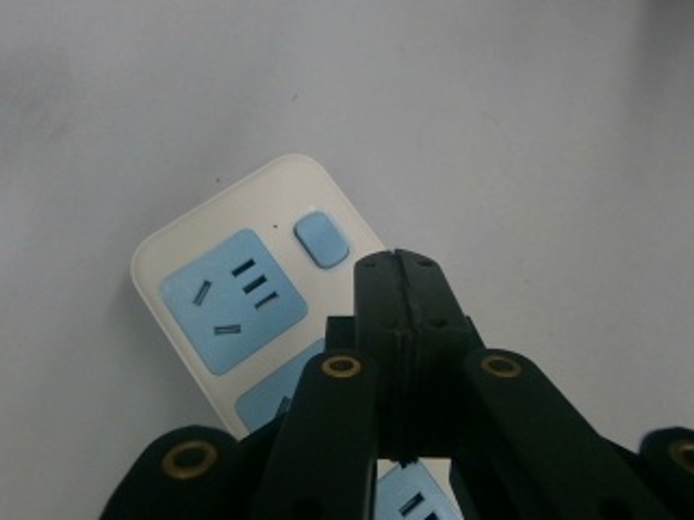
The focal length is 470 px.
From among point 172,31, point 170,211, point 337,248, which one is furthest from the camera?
point 172,31

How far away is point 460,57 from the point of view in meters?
0.208

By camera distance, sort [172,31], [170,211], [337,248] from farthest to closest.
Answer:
[172,31] > [170,211] > [337,248]

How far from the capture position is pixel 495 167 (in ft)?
0.642

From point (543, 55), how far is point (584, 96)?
26 mm

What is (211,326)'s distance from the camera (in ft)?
0.465

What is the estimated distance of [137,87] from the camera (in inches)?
7.61

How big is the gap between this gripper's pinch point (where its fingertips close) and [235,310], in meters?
0.054

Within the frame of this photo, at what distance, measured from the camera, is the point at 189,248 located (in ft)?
0.485

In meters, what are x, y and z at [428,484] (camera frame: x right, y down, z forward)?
(0.023, 0.064, 0.133)

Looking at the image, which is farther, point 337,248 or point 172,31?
point 172,31

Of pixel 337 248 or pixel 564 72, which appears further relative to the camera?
pixel 564 72

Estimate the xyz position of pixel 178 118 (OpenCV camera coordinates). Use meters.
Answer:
(-0.068, -0.058, 0.191)

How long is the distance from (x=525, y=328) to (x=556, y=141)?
0.083 meters

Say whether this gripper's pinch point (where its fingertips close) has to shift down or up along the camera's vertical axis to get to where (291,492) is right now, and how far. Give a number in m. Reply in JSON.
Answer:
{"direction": "down", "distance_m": 0.016}

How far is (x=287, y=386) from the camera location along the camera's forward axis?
0.138 metres

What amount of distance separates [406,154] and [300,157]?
5.4 centimetres

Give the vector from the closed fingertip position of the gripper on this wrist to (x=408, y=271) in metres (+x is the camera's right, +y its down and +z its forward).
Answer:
(0.002, -0.005, -0.021)

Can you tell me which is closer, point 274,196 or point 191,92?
point 274,196

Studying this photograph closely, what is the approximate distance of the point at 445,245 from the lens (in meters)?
0.185

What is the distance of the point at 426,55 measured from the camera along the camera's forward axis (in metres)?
0.207

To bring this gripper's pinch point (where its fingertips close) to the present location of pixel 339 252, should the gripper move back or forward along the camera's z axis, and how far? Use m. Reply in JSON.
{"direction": "forward", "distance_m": 0.036}

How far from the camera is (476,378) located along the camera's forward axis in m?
0.065

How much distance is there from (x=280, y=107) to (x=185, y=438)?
6.38 inches

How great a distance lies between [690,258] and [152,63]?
0.237m

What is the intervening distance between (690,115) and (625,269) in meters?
0.084

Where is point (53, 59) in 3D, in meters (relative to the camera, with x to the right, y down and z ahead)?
(-0.122, -0.083, 0.194)
